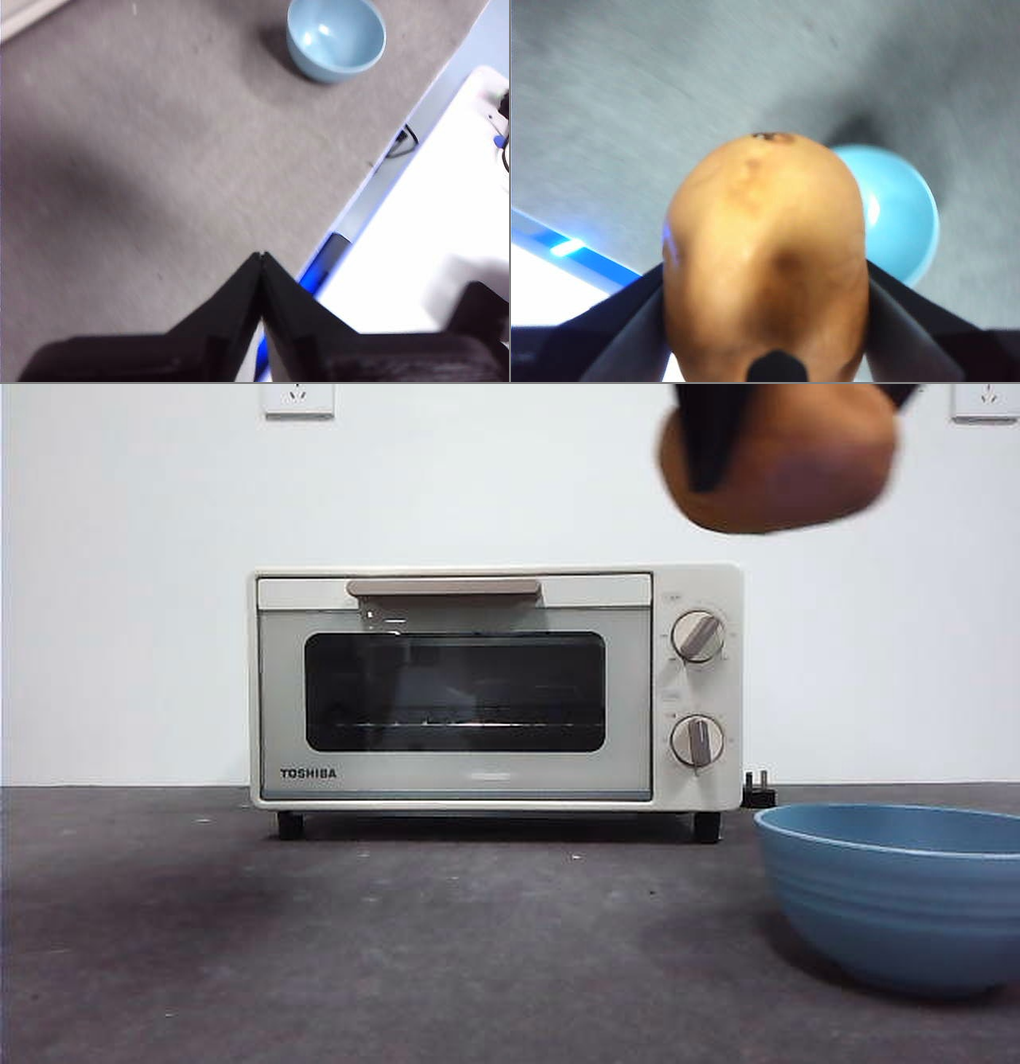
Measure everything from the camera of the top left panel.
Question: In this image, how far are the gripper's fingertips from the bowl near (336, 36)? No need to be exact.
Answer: About 17 inches

